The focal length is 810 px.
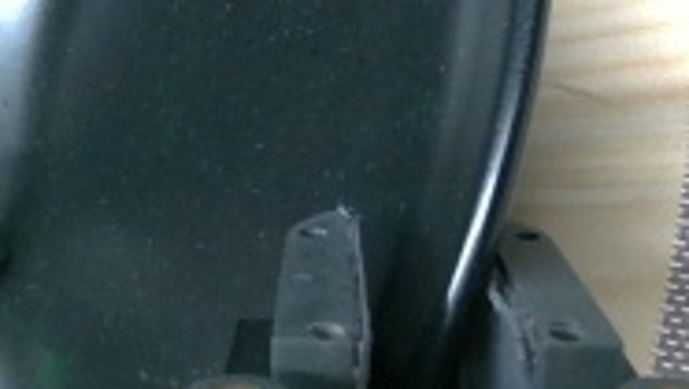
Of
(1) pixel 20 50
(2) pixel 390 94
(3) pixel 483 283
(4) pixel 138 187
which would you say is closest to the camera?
(3) pixel 483 283

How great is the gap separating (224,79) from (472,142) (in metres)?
0.105

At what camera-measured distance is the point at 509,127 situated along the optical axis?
0.084 metres

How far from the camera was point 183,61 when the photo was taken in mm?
192

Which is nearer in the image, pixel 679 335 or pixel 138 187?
pixel 679 335

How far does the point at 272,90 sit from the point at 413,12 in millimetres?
47

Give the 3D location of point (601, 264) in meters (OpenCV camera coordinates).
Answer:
(0.047, 0.013, 0.146)

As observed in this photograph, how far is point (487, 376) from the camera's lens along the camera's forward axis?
0.083 metres

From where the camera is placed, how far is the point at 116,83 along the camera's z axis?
209 millimetres

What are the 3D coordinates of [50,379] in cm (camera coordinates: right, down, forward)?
(-7.4, 4.7, 20.1)

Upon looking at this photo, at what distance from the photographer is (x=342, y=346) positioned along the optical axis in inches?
2.88

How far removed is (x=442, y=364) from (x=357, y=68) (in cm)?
7.2

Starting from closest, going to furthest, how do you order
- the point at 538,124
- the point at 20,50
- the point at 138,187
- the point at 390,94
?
the point at 390,94
the point at 538,124
the point at 138,187
the point at 20,50

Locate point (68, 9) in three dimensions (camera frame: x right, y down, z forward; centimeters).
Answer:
(-7.8, -5.2, 22.9)

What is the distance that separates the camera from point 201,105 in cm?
18.4

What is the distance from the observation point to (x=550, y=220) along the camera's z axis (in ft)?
0.517

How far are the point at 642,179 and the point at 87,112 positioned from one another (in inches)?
5.56

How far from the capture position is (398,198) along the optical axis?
0.120m

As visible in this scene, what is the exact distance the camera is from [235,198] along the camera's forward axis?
0.170 m

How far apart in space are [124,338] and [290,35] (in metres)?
0.079

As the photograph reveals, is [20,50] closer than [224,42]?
No

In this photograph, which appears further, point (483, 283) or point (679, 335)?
point (679, 335)

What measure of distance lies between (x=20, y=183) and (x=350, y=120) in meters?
0.126
